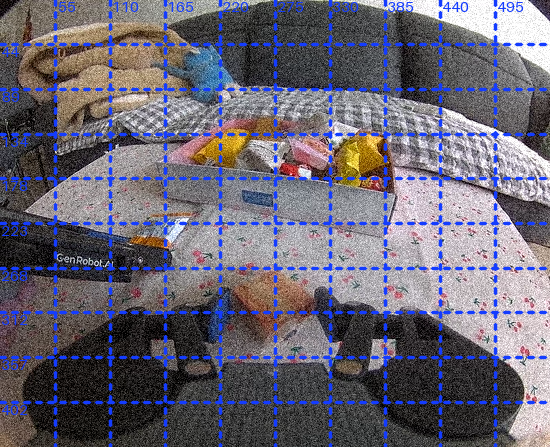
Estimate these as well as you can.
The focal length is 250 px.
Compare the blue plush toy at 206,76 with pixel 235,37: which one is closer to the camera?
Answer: the blue plush toy at 206,76
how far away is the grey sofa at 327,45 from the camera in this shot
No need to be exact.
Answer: about 0.71 m
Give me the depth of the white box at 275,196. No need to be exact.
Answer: about 0.23 m
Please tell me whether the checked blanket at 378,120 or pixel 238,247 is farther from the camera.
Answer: the checked blanket at 378,120
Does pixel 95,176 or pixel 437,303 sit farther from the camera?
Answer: pixel 95,176
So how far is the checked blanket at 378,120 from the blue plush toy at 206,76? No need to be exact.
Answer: about 0.58 m
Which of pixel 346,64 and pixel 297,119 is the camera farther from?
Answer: pixel 346,64
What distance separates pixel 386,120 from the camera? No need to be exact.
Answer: about 0.37 m
